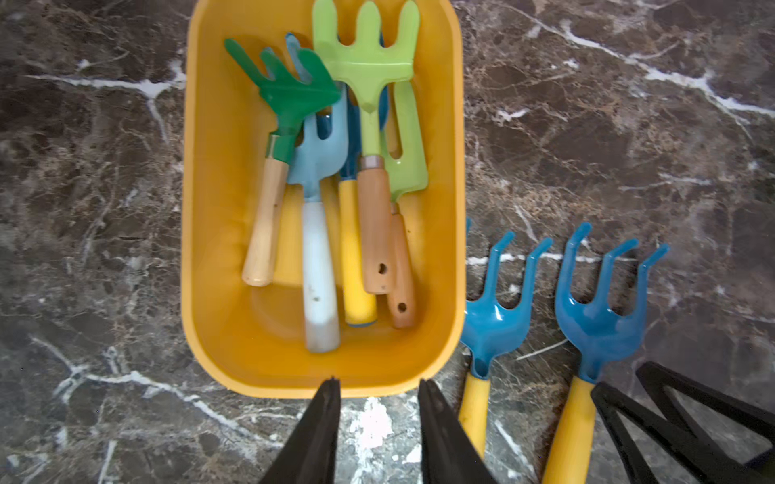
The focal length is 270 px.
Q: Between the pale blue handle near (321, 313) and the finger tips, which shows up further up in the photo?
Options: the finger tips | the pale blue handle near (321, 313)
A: the pale blue handle near (321, 313)
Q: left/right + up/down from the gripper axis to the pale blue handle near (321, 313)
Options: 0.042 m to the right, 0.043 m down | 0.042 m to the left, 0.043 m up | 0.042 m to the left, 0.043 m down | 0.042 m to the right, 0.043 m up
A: 0.042 m to the left, 0.043 m down
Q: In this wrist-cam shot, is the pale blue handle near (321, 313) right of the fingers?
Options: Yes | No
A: No
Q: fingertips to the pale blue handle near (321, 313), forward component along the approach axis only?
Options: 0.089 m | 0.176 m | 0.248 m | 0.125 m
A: 0.089 m
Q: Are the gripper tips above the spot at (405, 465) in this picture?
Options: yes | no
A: yes
